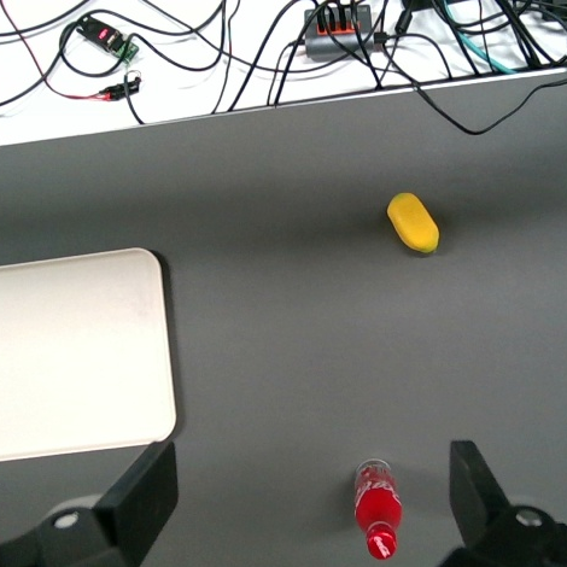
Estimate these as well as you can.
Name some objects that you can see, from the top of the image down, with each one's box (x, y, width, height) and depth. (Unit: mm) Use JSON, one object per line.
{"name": "gray terminal box", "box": [305, 5, 69, 57], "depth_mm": 642}
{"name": "small green circuit board", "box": [115, 42, 24, 22], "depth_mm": 671}
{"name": "yellow plastic fruit", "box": [387, 193, 52, 60], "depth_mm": 598}
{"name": "red soda bottle", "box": [355, 460, 47, 100], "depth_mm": 486}

